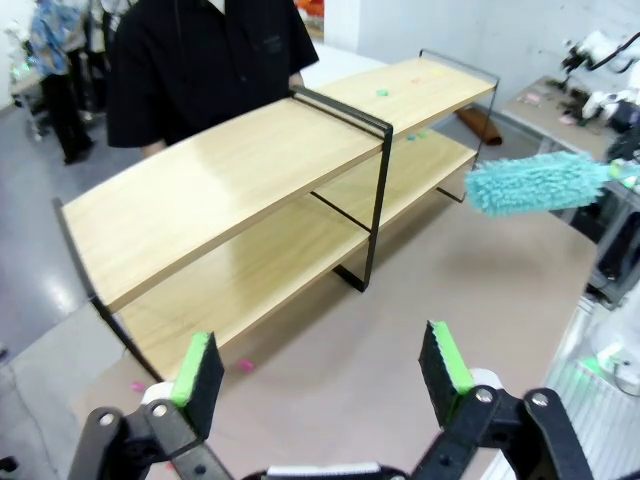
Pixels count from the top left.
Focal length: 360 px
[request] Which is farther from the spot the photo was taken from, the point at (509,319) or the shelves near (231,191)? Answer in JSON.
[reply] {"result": "point at (509,319)"}
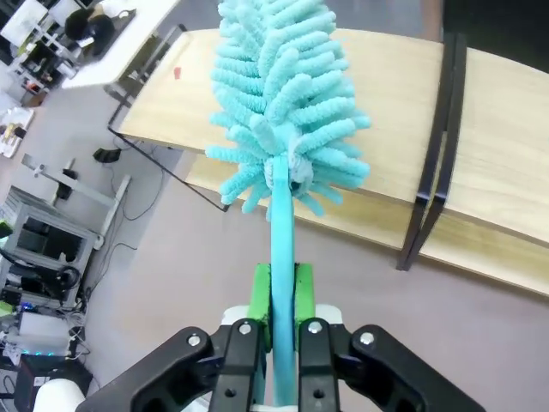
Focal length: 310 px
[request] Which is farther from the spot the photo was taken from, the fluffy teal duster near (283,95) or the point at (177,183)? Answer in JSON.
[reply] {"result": "point at (177,183)"}
